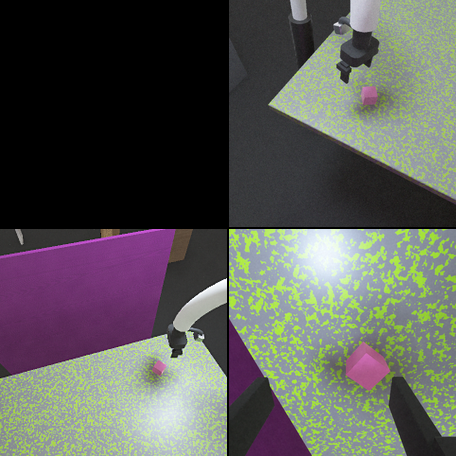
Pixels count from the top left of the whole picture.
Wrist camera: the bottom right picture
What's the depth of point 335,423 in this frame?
26.6 centimetres
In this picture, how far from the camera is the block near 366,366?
17.7 centimetres
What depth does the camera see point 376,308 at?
19.0 centimetres
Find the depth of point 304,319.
19.9 centimetres
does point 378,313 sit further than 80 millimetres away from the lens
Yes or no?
Yes
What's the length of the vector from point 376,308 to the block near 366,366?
7.6 centimetres
